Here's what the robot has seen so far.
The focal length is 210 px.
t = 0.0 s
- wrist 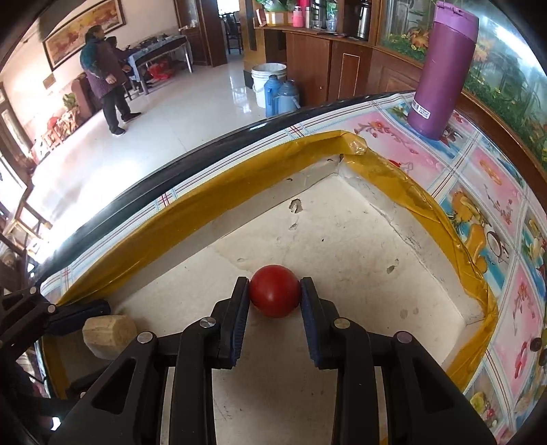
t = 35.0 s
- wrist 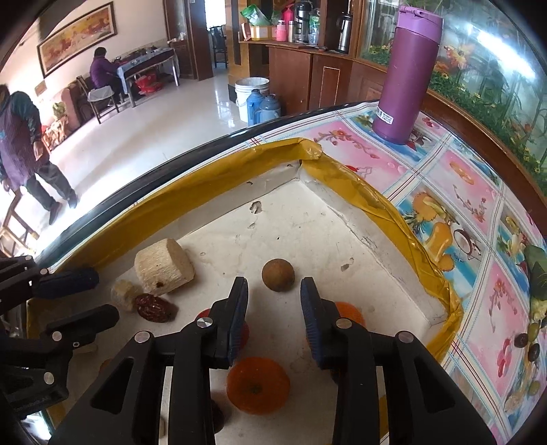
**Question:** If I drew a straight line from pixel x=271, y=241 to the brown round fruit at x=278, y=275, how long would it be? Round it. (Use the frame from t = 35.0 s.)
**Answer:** 4 centimetres

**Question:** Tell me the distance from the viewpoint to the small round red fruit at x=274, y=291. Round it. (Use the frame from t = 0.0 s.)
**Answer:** 11 centimetres

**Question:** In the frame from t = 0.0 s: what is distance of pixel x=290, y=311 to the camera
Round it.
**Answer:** 11 centimetres

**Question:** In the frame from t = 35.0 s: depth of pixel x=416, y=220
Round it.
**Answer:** 18 centimetres

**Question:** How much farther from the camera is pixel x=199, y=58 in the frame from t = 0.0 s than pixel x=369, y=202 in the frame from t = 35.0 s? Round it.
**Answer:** 247 centimetres

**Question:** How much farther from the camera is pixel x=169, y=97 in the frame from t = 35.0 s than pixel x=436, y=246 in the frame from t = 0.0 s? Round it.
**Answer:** 222 centimetres

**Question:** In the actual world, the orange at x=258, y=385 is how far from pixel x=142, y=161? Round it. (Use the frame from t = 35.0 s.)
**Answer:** 187 centimetres

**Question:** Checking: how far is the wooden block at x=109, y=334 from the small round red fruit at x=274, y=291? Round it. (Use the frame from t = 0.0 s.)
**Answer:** 11 centimetres

